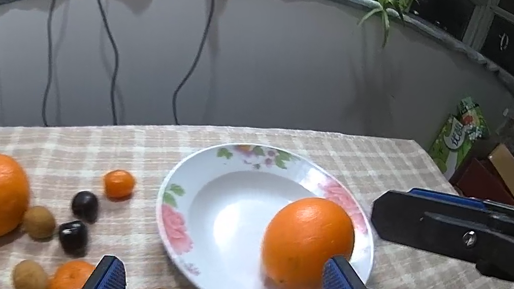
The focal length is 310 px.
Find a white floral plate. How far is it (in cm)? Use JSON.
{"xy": [217, 202], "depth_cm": 27.2}
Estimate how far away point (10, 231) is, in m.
0.21
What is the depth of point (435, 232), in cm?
8.7
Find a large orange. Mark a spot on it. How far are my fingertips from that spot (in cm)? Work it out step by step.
Where the fingertips would meet: at (223, 258), depth ≈ 13.1 cm
Large orange: at (313, 229), depth ≈ 19.4 cm
Forward = object depth - fingertip depth = 19.4 - 13.1 = 6.3 cm
Right of the fingertips ≈ 5.7 cm
Down from the fingertips ≈ 0.0 cm
Total distance = sqrt(forward^2 + right^2 + down^2) = sqrt(6.3^2 + 5.7^2 + 0.0^2) = 8.5 cm
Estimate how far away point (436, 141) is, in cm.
77.3
